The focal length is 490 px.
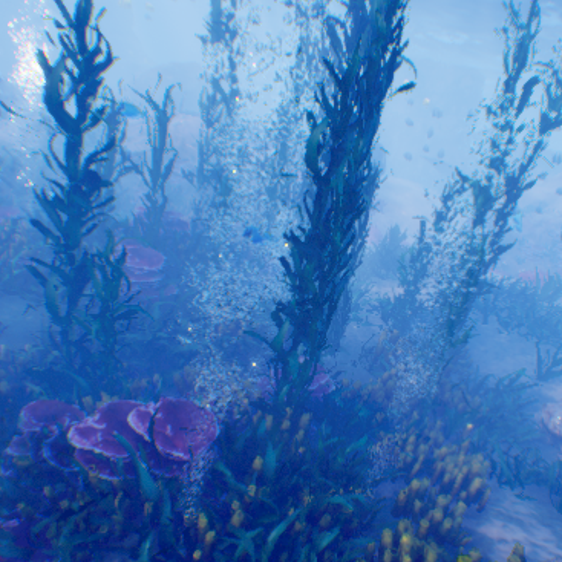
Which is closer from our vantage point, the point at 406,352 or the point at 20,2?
the point at 406,352

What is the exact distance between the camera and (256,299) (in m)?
11.8

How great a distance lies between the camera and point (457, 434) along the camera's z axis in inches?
390

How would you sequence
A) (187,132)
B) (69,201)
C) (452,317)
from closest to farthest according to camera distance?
(69,201) → (452,317) → (187,132)

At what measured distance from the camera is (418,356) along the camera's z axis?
1116 centimetres

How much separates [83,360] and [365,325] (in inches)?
280

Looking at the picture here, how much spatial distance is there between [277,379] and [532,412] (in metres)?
7.84

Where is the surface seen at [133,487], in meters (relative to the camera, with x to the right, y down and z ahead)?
(-1.81, 2.67, 6.42)

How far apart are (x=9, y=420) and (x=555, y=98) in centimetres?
1177

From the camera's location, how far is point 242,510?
227 inches

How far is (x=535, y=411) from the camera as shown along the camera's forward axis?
11.8m

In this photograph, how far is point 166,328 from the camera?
1048 centimetres

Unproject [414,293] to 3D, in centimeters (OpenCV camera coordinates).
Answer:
(362, 37, 1269)

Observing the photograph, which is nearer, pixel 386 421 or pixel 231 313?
pixel 386 421

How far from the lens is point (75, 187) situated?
7983 mm

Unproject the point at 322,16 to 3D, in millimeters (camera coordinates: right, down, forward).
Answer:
(813, -4620, 8947)

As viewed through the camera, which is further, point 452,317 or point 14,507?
point 452,317

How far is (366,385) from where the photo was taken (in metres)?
9.78

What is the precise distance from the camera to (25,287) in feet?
36.1

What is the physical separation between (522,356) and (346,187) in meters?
9.76

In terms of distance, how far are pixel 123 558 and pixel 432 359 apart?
749cm

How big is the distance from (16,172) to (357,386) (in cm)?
1614

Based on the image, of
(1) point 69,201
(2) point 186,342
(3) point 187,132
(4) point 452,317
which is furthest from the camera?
(3) point 187,132
